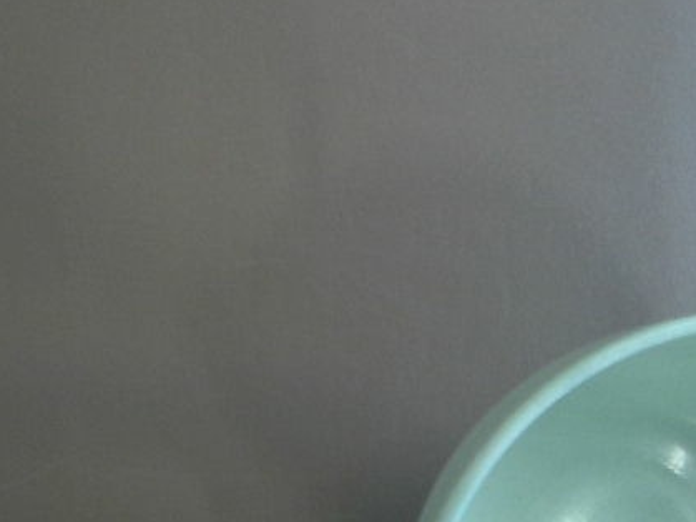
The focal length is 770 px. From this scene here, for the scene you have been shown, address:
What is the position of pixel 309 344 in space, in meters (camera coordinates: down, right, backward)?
(0.024, -0.011, -0.219)

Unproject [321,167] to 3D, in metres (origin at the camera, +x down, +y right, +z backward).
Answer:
(-0.027, -0.008, -0.220)

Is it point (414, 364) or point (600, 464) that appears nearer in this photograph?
point (600, 464)

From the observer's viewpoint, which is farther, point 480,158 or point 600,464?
point 480,158

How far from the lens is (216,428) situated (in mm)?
215

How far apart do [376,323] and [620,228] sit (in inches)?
3.10

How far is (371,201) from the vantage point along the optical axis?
0.221m

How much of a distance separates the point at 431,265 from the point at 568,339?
47mm

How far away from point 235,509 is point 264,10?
0.460ft

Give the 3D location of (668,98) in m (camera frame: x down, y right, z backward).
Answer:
(-0.049, 0.097, -0.233)

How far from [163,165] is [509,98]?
0.102 metres

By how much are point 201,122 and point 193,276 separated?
0.142 ft

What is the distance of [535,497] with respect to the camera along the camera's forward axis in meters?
0.192

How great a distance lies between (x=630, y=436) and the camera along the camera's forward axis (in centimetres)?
19.2

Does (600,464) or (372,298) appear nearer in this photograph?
(600,464)

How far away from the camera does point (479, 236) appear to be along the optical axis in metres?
0.225

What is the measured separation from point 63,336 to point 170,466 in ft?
0.150

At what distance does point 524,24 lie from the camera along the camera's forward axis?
8.97 inches

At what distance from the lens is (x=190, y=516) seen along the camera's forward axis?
214 millimetres

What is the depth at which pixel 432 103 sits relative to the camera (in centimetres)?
22.4

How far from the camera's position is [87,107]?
21.2cm
